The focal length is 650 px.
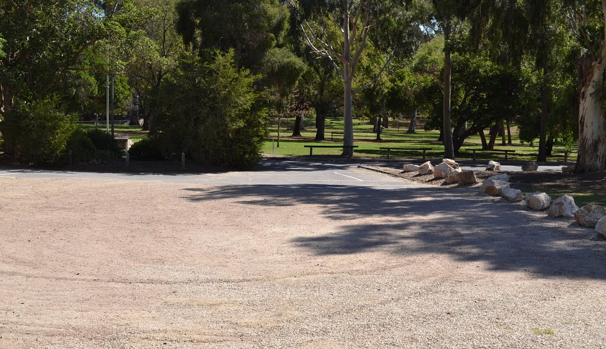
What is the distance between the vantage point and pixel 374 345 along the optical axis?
5707 millimetres

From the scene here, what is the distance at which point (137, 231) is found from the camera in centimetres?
1141

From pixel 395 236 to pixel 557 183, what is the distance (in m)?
11.6

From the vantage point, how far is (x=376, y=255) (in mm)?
9727

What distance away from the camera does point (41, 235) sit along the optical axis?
425 inches

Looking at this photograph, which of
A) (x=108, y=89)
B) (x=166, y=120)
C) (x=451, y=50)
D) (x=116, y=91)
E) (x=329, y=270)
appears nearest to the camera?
(x=329, y=270)

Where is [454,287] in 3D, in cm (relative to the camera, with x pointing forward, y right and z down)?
(780, 183, 135)

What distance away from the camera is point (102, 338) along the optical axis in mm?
5797

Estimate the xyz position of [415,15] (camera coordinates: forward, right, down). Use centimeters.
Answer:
(3662, 634, -901)

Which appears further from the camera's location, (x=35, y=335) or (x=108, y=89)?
(x=108, y=89)

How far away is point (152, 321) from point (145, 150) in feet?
78.3

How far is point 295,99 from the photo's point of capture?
57.2 m

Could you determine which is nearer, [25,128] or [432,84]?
[25,128]

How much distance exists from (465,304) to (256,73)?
3066 centimetres

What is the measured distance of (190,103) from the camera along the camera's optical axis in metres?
27.1

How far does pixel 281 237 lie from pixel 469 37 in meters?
18.6

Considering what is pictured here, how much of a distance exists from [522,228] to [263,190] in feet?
27.7

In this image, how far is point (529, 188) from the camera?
65.7 feet

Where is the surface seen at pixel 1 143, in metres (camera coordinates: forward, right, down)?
(28.83, -13.43, -1.37)

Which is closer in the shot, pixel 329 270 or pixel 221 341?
pixel 221 341

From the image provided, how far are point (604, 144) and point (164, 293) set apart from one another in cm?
1966

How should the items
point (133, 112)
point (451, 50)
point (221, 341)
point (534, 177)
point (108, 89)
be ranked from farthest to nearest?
point (133, 112) → point (108, 89) → point (451, 50) → point (534, 177) → point (221, 341)

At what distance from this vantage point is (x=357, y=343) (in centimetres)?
578
